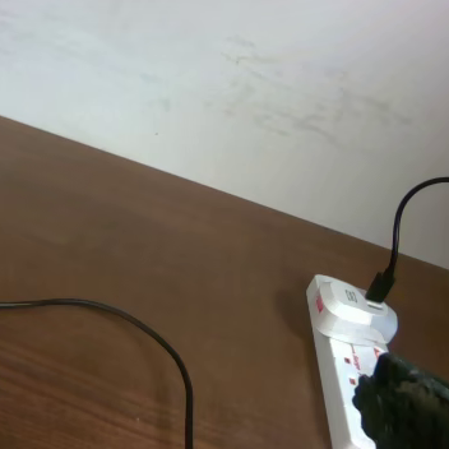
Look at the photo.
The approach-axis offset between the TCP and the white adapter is 21.1 centimetres.
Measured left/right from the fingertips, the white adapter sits 15.0 centimetres to the right.
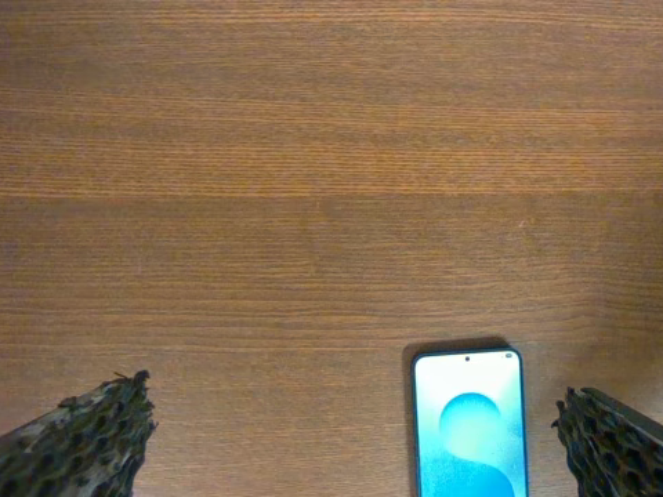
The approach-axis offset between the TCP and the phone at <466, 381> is 16.0 centimetres.
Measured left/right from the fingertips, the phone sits 6.9 centimetres to the right.
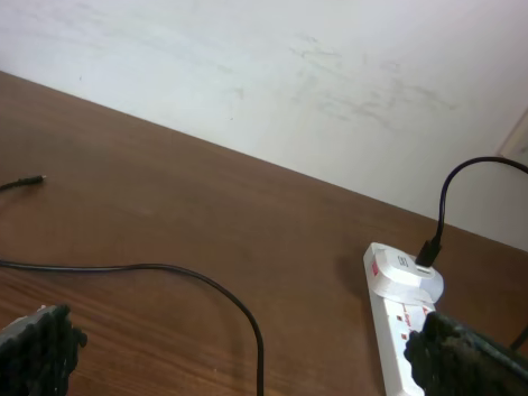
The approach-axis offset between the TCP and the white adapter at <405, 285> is 21.2 centimetres.
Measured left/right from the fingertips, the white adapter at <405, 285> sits 15.0 centimetres to the right.
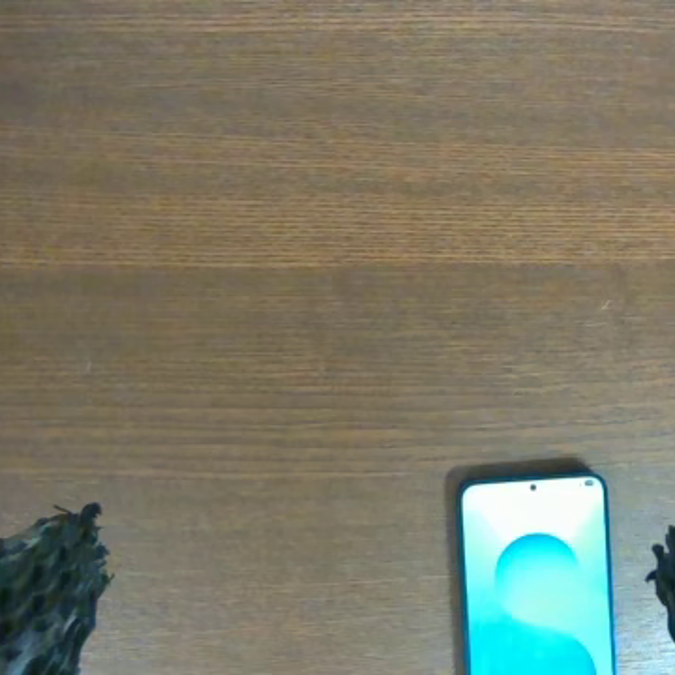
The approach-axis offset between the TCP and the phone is 14.8 centimetres.
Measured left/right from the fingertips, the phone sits 7.1 centimetres to the right.
